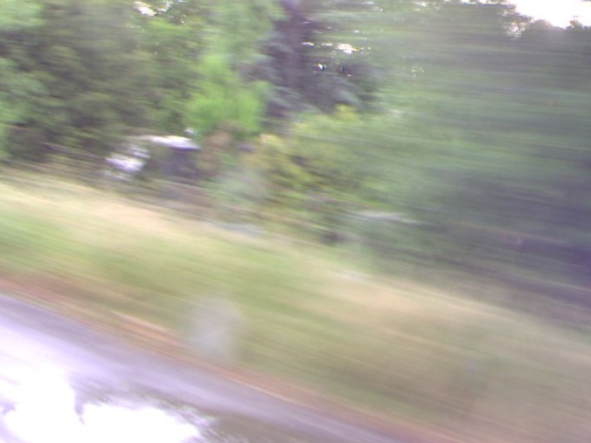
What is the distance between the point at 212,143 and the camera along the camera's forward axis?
77.9 feet

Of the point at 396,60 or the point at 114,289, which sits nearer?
the point at 396,60

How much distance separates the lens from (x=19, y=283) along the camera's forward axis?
7695 millimetres

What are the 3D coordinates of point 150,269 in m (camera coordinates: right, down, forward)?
(-0.93, 0.31, 6.34)

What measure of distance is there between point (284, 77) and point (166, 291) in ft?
75.2

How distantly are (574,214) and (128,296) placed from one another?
3.22 m

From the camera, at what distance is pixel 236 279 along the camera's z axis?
5868 millimetres

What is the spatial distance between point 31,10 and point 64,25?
940 millimetres

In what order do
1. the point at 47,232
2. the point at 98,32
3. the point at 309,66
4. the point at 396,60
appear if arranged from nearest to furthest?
the point at 396,60, the point at 47,232, the point at 98,32, the point at 309,66

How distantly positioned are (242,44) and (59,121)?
15.7 ft

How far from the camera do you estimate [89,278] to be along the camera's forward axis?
707 centimetres

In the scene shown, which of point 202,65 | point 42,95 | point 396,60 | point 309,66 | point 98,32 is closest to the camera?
point 396,60

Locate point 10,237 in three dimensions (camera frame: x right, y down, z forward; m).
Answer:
(-2.25, 0.12, 7.95)

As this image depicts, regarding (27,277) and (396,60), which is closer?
(396,60)

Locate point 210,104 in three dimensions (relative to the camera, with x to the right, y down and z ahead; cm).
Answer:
(-213, -302, 2424)

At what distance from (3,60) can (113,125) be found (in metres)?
2.38

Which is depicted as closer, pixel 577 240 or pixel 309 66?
pixel 577 240

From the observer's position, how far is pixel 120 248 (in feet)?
20.7

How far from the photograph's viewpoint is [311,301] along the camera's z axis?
211 inches

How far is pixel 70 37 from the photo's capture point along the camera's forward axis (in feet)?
65.3

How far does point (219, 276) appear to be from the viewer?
20.0 feet

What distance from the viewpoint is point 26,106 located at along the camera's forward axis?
19251 mm

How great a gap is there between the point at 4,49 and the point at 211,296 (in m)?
16.7
